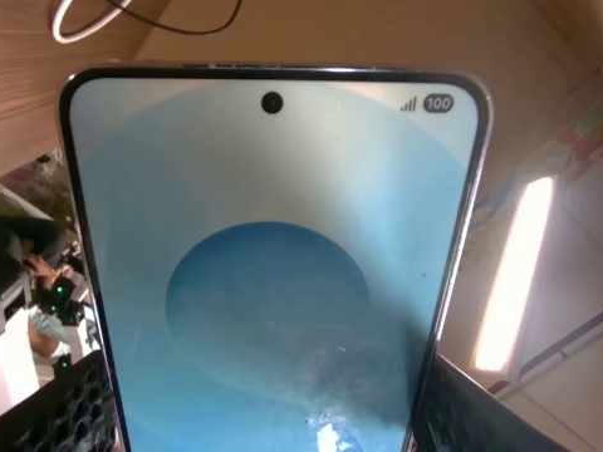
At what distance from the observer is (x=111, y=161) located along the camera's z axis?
70mm

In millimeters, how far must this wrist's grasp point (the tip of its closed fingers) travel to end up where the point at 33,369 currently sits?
566

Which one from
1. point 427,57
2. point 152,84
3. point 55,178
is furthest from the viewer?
point 55,178

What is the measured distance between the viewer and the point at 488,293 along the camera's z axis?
89.70 inches

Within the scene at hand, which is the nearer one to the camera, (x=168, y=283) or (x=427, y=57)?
(x=168, y=283)

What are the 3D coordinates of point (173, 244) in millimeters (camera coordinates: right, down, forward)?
(-25, 4, 77)

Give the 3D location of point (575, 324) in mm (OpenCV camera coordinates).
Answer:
(1413, 511, 2218)

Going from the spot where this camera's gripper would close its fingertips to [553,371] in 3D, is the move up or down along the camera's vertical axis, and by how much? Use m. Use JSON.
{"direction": "down", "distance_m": 0.727}

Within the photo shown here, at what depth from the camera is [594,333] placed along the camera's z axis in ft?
7.160

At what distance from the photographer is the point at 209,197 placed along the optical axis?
0.242 feet

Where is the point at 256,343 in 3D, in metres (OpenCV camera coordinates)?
(-0.010, 0.025, 0.086)

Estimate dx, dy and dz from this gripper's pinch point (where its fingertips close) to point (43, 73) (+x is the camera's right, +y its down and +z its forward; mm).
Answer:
(-336, -238, 418)

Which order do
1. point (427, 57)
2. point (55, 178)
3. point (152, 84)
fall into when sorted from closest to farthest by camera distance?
1. point (152, 84)
2. point (427, 57)
3. point (55, 178)

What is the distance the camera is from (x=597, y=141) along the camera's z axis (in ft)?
7.630

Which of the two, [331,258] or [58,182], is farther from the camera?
[58,182]

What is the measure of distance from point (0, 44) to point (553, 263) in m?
2.567

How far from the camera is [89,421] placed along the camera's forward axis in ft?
0.245

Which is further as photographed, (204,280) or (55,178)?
(55,178)

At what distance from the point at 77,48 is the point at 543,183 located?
2.190 metres

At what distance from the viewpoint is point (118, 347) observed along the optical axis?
84 millimetres

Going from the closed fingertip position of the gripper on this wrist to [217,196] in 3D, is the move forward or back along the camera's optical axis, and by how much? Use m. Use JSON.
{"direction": "back", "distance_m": 0.021}

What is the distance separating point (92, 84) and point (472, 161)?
6.6 cm

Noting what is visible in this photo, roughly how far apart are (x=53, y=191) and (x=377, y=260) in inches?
103.86

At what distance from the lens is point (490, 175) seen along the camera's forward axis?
3.085 feet

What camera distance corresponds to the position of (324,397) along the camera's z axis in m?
0.092

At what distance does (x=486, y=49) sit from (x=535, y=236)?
1492 millimetres
